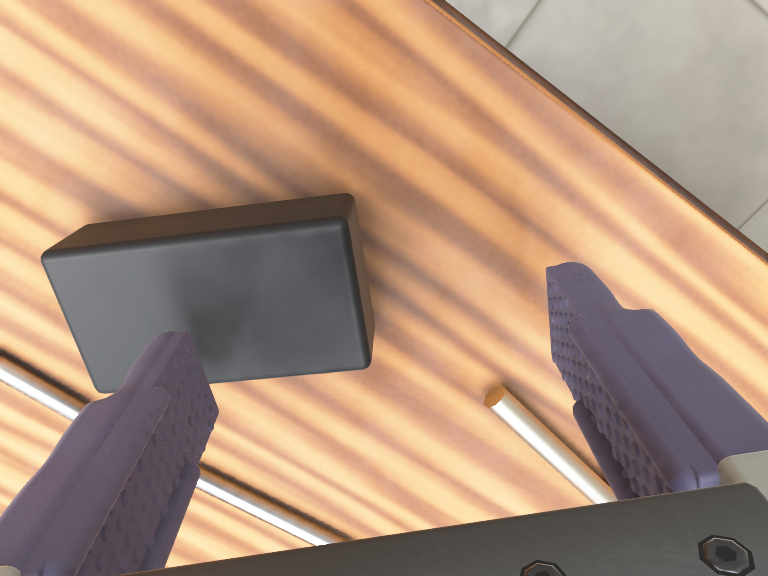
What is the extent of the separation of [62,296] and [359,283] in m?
0.087

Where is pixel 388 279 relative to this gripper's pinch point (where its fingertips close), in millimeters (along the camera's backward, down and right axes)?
(-36, -18, 4)

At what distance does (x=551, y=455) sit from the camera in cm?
20.6

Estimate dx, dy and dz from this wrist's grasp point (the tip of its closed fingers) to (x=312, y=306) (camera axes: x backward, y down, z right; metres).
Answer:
(-0.010, -0.010, -0.018)

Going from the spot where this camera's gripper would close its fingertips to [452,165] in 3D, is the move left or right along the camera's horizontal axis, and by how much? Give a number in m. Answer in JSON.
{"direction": "right", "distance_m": 0.024}

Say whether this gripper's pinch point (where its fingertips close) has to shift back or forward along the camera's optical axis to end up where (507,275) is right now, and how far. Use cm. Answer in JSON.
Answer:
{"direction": "forward", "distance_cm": 3.4}

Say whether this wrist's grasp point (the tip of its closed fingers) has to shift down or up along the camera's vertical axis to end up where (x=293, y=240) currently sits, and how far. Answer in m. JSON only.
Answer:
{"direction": "up", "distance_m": 0.028}

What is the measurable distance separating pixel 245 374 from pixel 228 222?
0.155ft

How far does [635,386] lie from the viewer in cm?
9.5

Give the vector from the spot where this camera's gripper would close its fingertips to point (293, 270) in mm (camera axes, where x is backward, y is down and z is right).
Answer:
(-5, -20, -23)

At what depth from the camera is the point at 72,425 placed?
0.116 metres

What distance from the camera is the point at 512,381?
20.5cm

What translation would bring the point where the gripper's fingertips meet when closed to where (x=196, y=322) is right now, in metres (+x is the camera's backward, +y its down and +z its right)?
(-0.013, -0.005, -0.053)

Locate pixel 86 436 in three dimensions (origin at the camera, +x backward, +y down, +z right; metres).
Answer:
(-0.110, 0.029, -0.059)

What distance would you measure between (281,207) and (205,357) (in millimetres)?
51

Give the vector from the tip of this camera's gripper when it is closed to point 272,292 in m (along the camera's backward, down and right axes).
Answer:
(-0.008, -0.014, -0.029)

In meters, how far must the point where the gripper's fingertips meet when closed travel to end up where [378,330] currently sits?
0.045

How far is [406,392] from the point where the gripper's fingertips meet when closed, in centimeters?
6.2

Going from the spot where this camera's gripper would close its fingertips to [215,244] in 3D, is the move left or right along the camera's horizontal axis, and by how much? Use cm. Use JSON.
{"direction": "left", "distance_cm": 4.4}

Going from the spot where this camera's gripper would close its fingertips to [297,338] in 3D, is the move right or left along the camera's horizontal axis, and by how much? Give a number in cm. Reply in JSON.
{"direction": "left", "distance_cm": 2.3}
